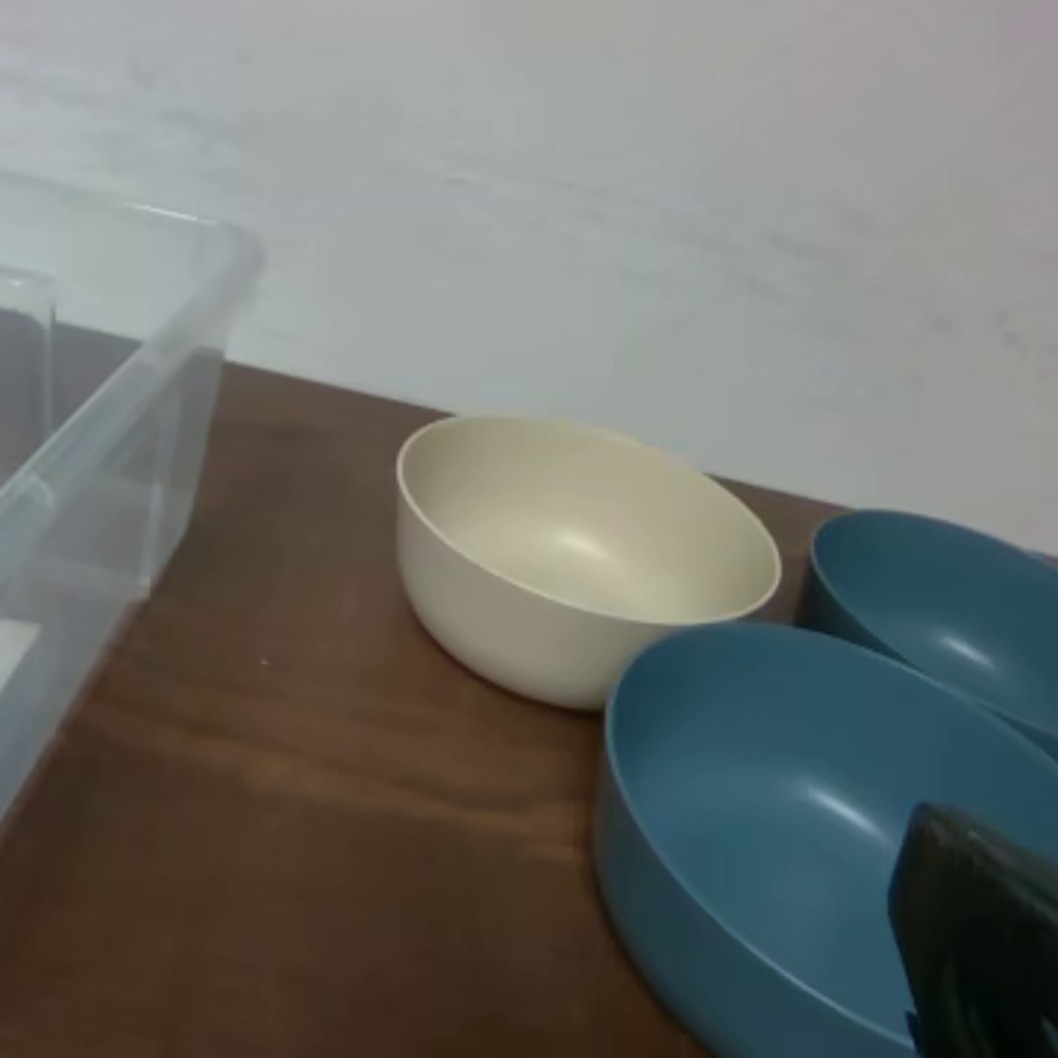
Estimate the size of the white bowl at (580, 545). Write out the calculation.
Actual size ≈ 16.3 cm
Edge pixels: (401, 562), (780, 562)
Size in the image = 780 - 401 = 379 px
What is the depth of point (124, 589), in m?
0.362
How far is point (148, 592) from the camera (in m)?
0.395
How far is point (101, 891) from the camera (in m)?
0.275
